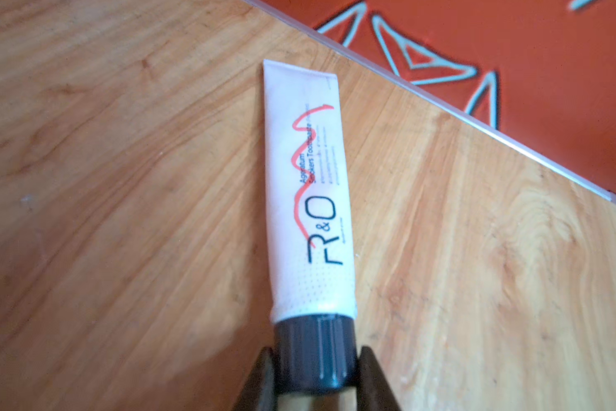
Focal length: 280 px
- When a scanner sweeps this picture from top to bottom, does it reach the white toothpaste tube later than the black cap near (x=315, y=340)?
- no
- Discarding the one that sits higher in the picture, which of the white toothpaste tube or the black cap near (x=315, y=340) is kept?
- the black cap
